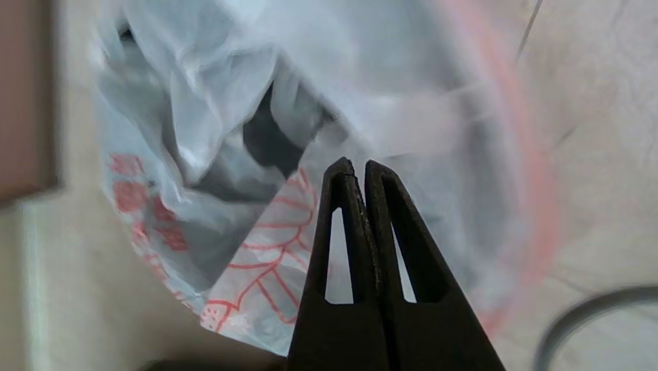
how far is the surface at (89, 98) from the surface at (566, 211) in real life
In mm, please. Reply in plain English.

Between the surface at (566, 211) and the surface at (89, 98), the distance is 686 mm.

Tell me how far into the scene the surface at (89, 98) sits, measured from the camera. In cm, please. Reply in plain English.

The range from the camera to the surface at (89, 98) is 66.0 cm.

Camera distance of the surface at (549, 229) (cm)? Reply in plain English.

Relative to the camera, the surface at (549, 229) sits at a depth of 43.8 cm.

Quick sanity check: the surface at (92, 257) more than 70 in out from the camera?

Nope

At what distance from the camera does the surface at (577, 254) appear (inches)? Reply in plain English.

From where the picture was taken, the surface at (577, 254) is about 17.1 in away.

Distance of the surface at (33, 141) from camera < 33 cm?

Nope

